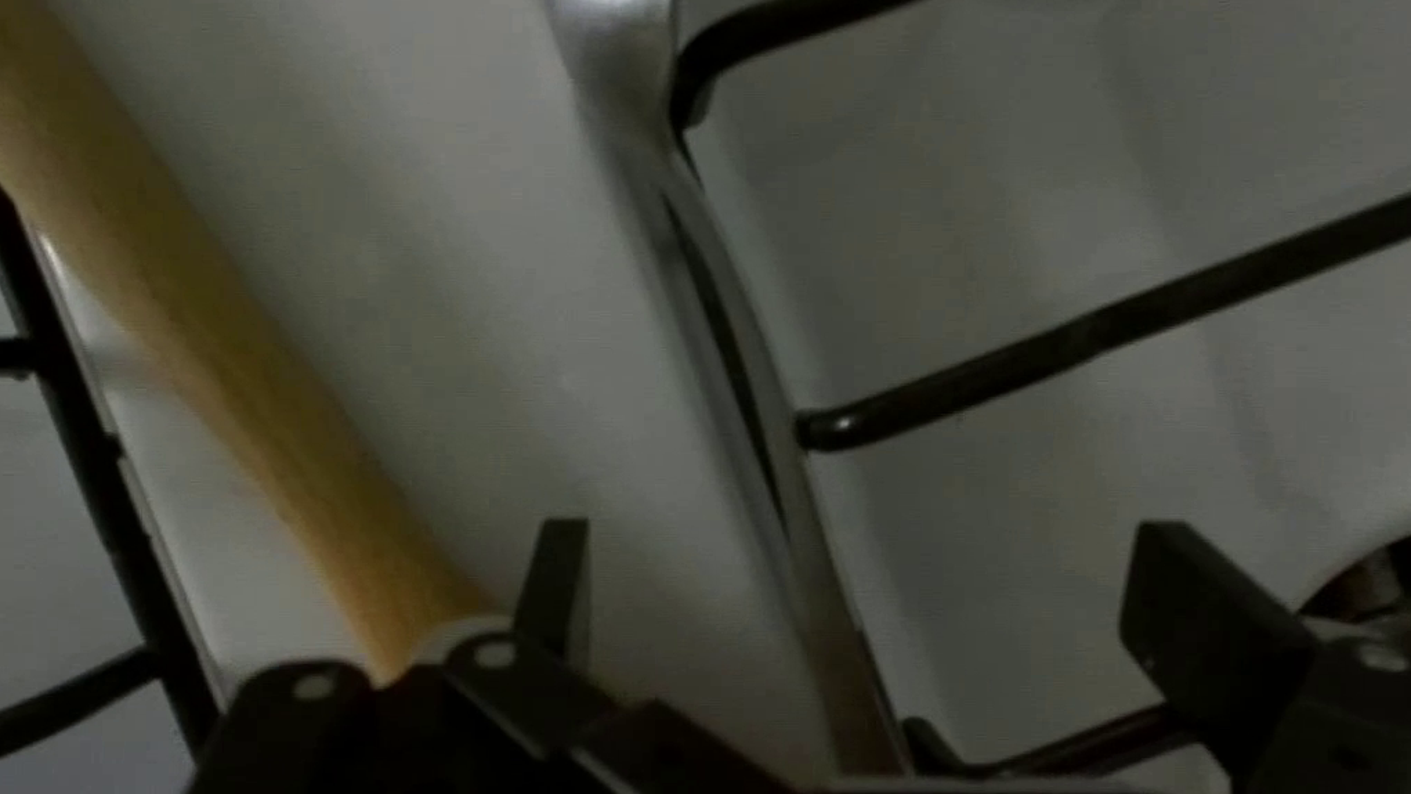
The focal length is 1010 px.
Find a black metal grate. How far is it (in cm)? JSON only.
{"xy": [1153, 310], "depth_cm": 15.4}
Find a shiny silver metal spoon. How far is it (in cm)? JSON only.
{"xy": [764, 375], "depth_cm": 17.9}
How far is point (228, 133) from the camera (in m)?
0.17
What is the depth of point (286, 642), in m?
0.17
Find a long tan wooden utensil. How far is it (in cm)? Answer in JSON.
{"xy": [177, 320], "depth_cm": 15.8}
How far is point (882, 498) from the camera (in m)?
0.20
